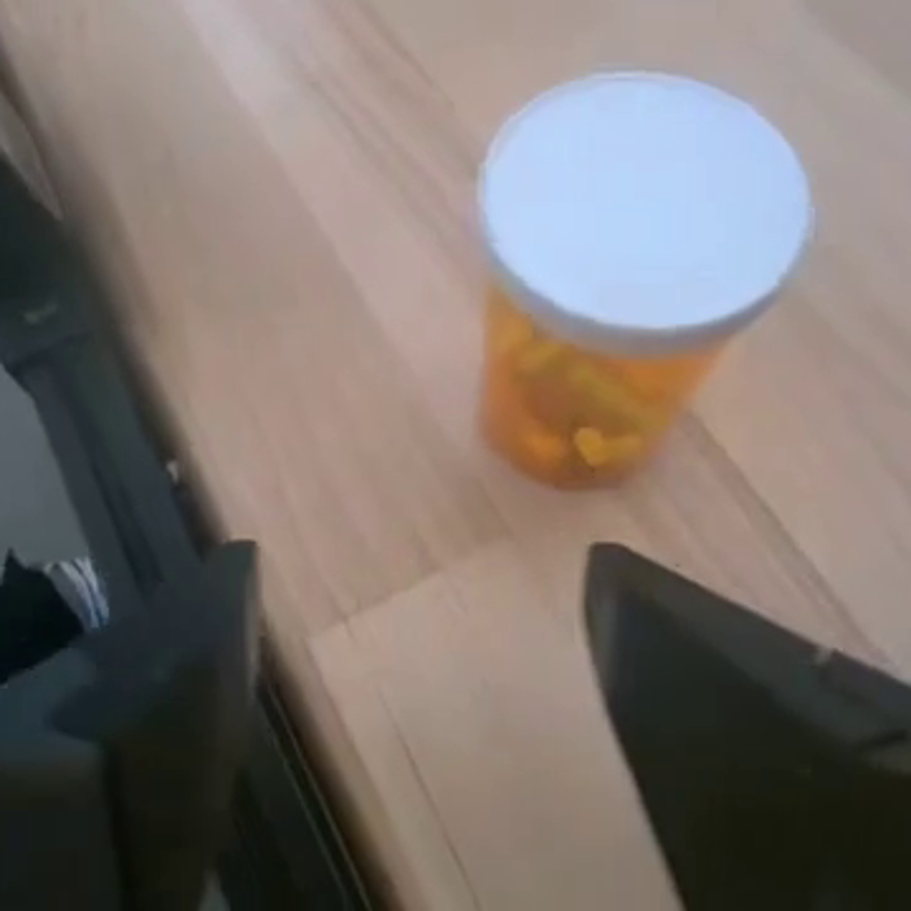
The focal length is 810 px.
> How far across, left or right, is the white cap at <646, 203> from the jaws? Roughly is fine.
Right 3 centimeters
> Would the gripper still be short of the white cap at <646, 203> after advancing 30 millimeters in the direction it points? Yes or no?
No
